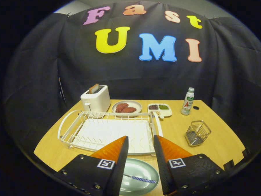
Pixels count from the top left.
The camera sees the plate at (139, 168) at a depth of 21.5cm.
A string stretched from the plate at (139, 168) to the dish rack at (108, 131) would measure 25.8cm.
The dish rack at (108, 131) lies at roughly 42.5cm from the camera.
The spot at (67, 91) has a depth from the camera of 83.9cm.
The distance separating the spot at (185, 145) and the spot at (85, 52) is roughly 103.1cm.
